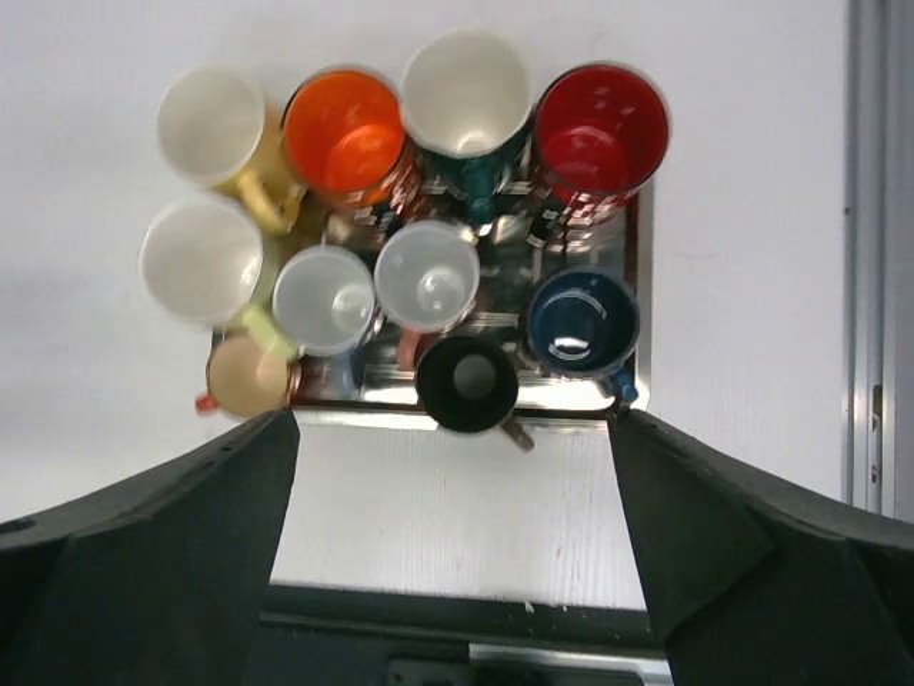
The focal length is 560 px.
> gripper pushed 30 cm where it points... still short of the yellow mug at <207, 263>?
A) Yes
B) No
B
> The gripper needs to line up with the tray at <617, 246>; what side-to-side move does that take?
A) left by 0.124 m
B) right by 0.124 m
B
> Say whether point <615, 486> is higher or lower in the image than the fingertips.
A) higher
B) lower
B
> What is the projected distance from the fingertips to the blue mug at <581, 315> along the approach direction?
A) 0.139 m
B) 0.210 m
B
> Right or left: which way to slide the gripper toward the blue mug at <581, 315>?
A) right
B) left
A
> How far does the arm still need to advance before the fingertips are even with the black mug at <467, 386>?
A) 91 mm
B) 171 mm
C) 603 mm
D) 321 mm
B
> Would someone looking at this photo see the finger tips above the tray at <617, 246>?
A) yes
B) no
B
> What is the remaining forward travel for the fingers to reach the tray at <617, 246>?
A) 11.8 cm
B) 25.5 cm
B
